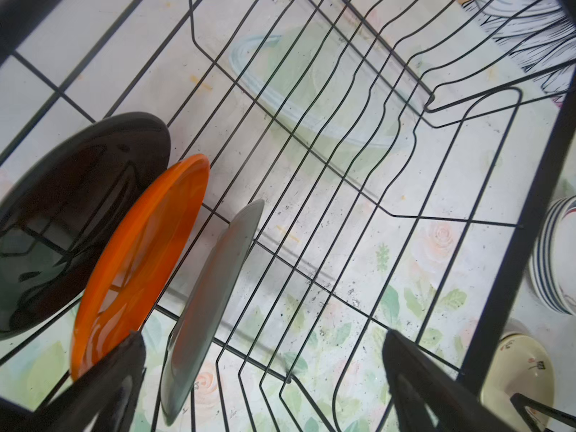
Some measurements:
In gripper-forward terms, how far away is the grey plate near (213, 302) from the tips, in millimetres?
28 mm
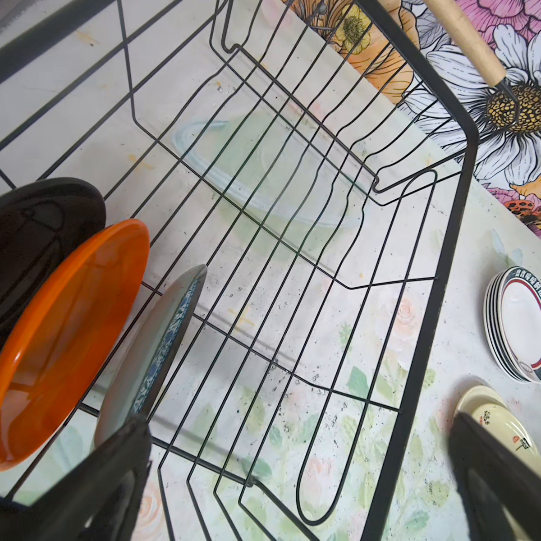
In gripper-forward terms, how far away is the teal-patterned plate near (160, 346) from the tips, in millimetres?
64 mm
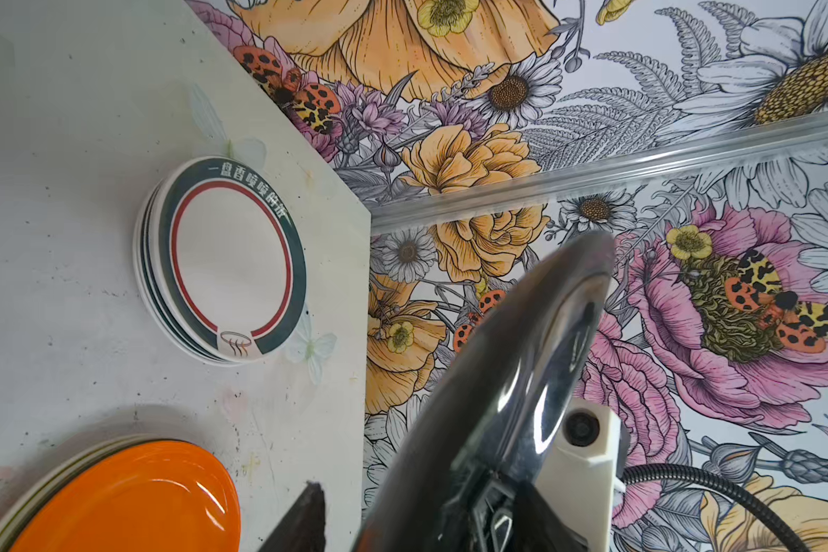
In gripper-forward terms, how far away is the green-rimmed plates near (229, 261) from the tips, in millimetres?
264 mm
